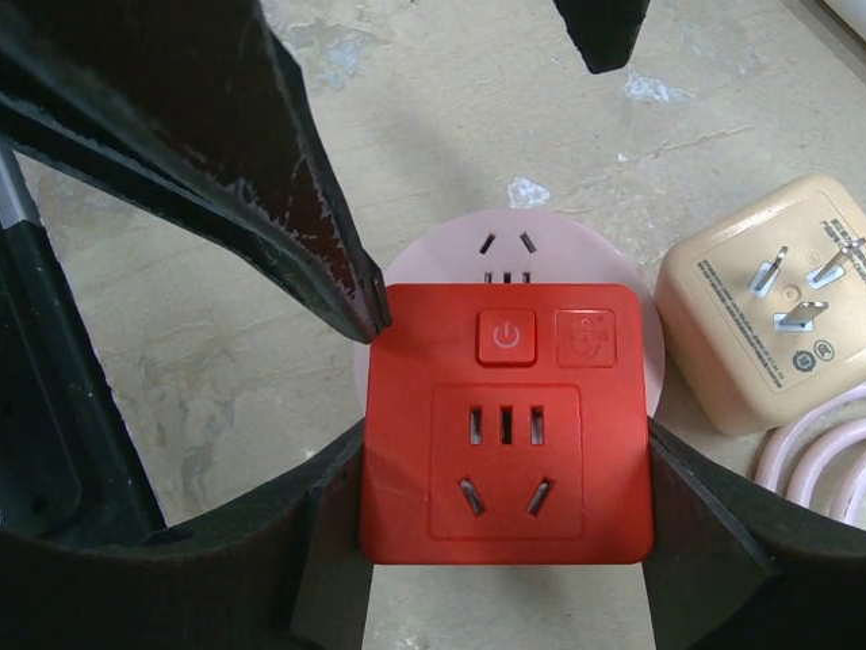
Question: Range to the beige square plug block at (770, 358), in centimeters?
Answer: I'd say 15.1 cm.

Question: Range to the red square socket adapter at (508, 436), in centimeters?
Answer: I'd say 12.2 cm.

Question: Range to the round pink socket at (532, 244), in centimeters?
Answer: I'd say 19.6 cm.

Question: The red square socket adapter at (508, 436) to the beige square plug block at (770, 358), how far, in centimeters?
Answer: 7.5 cm

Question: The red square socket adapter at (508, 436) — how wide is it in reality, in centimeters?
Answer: 5.8 cm or so.

